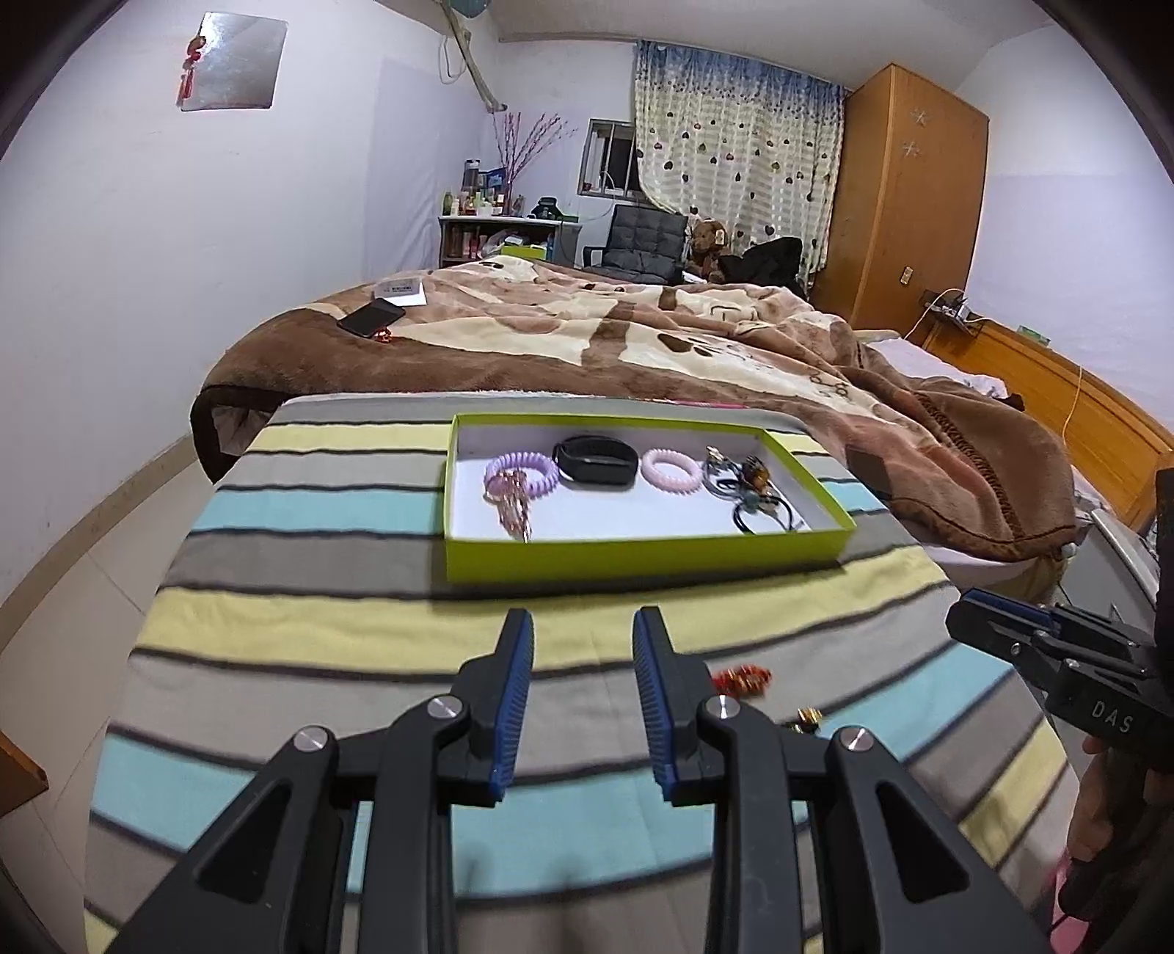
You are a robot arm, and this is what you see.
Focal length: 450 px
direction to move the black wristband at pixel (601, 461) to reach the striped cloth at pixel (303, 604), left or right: left
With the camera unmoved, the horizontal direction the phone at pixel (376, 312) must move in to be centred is right.
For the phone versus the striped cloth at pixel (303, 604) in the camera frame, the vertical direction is up.
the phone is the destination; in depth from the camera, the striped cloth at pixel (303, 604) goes farther
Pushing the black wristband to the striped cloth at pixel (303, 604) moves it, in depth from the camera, closer
